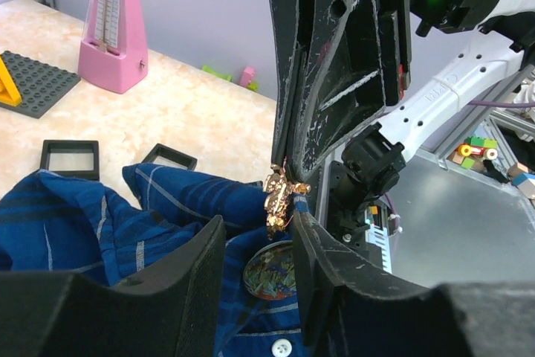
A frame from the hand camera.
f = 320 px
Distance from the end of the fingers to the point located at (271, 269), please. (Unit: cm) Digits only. 2.8
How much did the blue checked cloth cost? Can't tell from the photo.
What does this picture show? A robot's wrist view of crumpled blue checked fabric on a pale tabletop, with a shiny gold-coloured object by a black gripper, a pink object behind, and a white and black robot arm on the right.
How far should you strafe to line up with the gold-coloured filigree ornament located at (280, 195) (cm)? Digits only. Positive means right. +0.8
